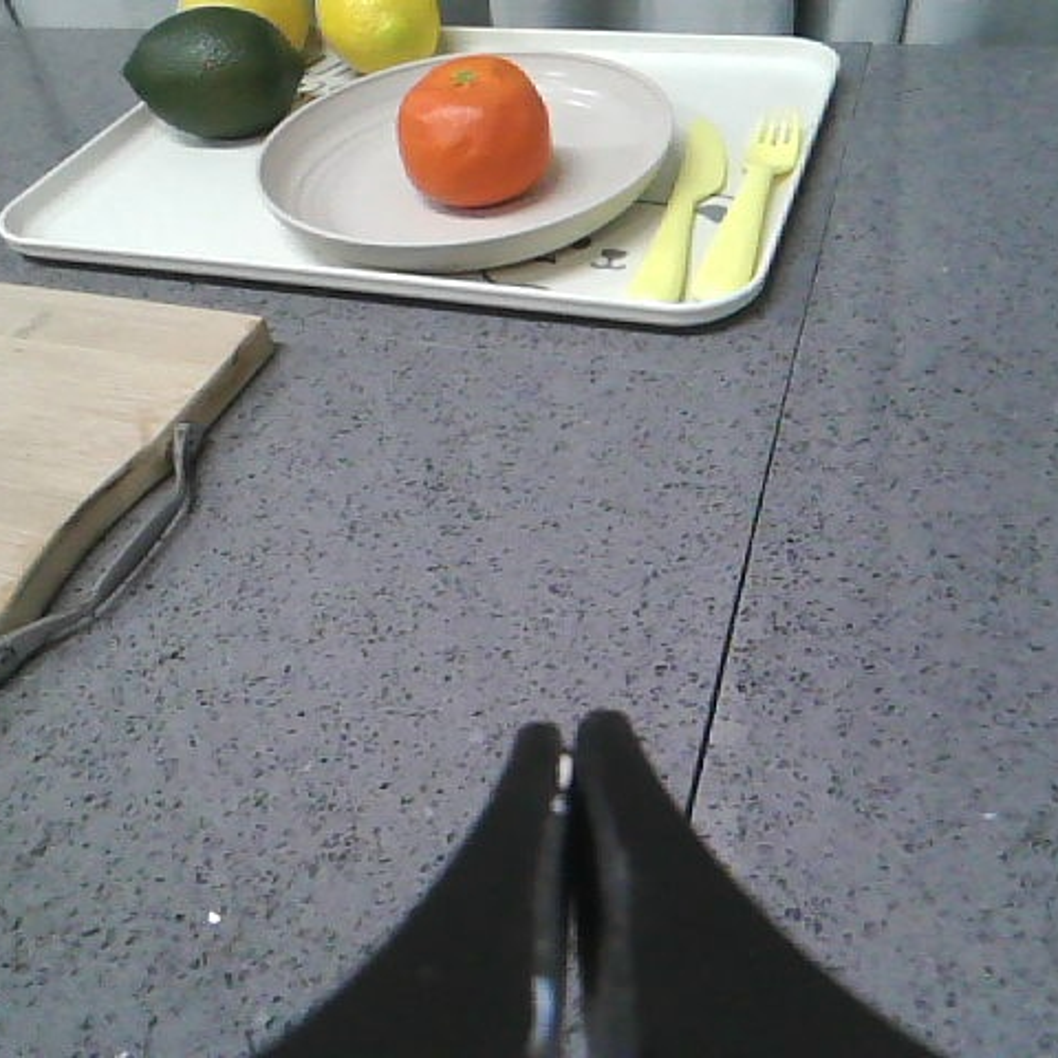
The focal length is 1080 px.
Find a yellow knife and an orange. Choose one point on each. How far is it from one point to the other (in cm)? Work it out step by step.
Yellow knife: pixel (657, 281), depth ≈ 45.6 cm
Orange: pixel (472, 122), depth ≈ 47.8 cm
Gap in the image plane ≈ 10.9 cm
Depth gap = 47.8 − 45.6 = 2.2 cm
Total distance = √(gap in the image plane² + depth gap²) = √(10.9² + 2.2²) = 11.1 cm
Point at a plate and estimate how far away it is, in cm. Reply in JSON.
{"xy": [336, 181], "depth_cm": 55.6}
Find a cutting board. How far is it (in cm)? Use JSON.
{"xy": [27, 406], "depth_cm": 41.7}
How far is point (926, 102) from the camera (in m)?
0.570
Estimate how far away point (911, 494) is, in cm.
36.3
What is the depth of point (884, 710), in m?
0.303
